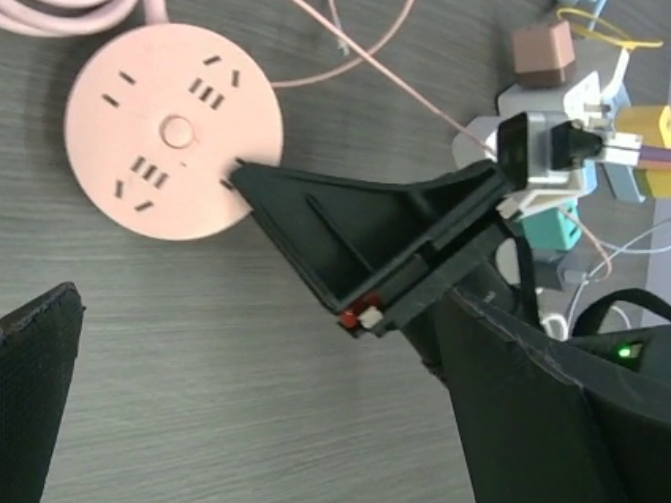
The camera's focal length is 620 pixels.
What's the range from the camera to the round pink socket? Roughly is fine. Answer in a sentence.
The z-distance from the camera to the round pink socket is 11 inches.

Is the round pink socket's width under 4.7 inches? Write 1 for yes and 0 for no.
1

